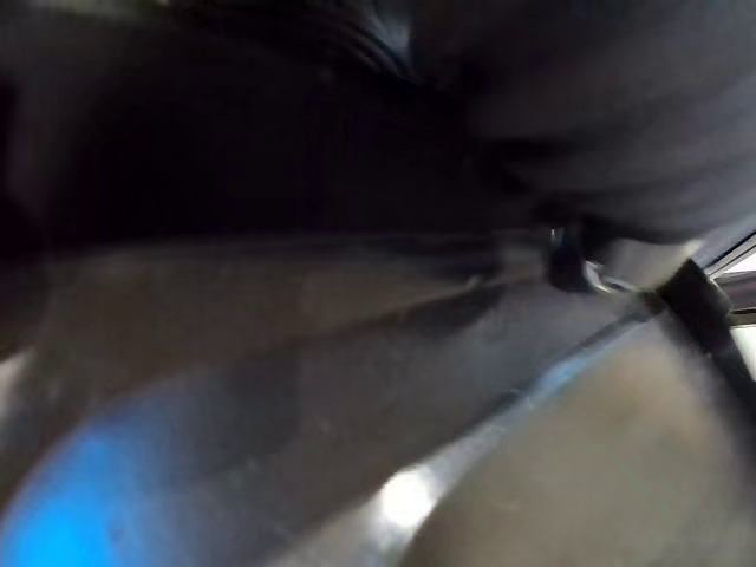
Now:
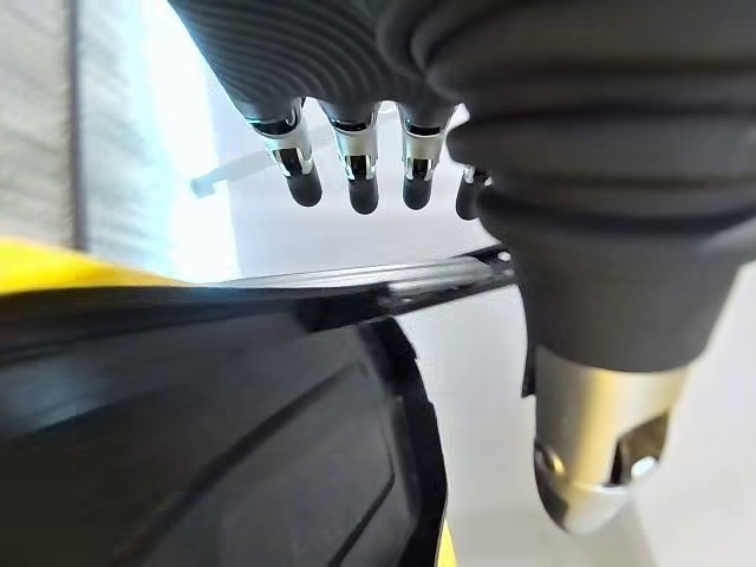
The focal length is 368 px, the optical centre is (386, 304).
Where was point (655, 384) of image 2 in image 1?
moved
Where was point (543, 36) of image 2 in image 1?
on the gripper
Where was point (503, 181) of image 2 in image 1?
on the gripper
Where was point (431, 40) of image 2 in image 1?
on the gripper
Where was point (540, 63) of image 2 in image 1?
on the gripper
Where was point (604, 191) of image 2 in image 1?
on the gripper
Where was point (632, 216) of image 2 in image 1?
on the gripper
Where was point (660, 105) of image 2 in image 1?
on the gripper
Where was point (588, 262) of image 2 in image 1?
on the gripper
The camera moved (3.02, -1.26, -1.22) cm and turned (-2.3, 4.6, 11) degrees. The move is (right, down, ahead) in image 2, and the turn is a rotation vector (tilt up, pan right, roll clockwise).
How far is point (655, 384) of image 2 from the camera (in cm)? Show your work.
Same point in image 1: it moved, so can't triangulate
Depth by eye ≈ 7.0 cm
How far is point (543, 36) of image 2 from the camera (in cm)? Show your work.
Same point in image 1: it moves with the camera, so can't triangulate
Depth by eye ≈ 4.6 cm
